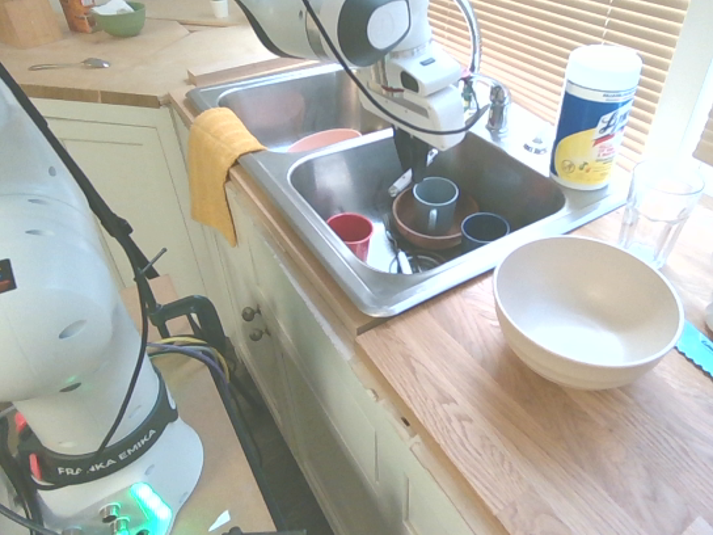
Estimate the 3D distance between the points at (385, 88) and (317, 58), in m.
0.128
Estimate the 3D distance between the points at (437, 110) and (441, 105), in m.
0.008
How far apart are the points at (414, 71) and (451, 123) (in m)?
0.079
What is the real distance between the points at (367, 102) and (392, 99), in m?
0.074
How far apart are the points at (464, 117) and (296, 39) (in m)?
0.227
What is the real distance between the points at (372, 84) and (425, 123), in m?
0.121
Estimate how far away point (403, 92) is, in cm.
68.2
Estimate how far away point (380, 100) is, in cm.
74.7
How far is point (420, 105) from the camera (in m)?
0.675
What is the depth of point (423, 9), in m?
0.619
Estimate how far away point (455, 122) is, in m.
0.657
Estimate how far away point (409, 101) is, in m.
0.691
